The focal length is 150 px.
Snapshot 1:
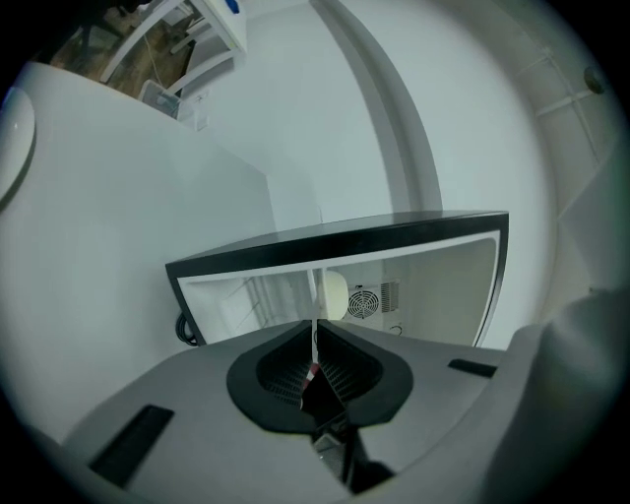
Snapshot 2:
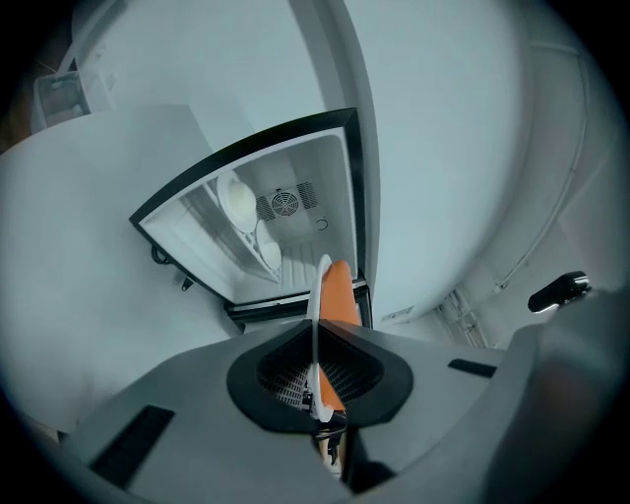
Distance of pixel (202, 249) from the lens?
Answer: 366 mm
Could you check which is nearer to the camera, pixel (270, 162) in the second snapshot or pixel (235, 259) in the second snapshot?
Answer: Pixel (270, 162) in the second snapshot
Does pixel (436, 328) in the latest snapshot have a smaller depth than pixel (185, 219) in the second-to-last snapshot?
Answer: No
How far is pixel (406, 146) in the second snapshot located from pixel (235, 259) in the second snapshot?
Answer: 848 mm
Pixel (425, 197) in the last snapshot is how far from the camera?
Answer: 694 mm
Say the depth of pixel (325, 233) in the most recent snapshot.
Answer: 547 mm
